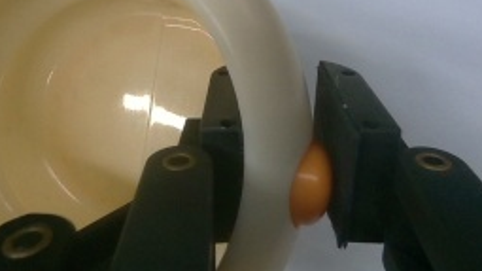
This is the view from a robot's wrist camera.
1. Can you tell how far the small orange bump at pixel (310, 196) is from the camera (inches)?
about 3.1 inches
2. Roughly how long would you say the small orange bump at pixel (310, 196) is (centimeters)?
about 1.5 centimeters
